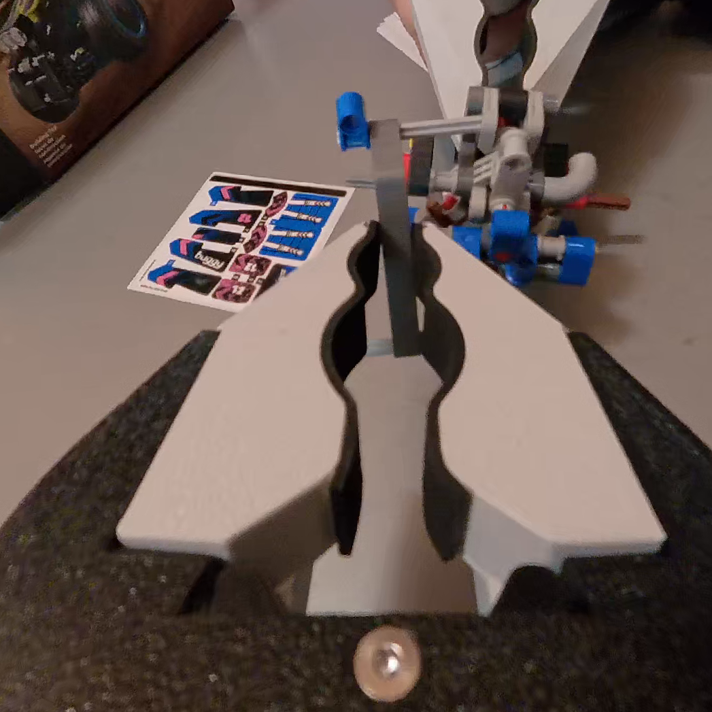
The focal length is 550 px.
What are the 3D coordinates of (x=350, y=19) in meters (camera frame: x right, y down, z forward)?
(-0.004, -0.228, 0.343)

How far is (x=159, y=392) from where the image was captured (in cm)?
8.8

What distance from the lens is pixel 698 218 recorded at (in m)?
0.202

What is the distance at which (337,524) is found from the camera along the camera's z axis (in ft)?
0.254

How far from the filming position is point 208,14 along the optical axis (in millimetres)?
362

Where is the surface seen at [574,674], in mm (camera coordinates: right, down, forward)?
(20, 28, 52)

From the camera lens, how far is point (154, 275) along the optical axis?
0.259 meters

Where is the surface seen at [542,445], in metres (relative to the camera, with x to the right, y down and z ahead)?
(0.026, 0.012, 0.077)

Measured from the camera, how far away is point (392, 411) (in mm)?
195

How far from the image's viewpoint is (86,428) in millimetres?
224

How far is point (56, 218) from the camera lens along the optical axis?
0.302 m

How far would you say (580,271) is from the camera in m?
0.151
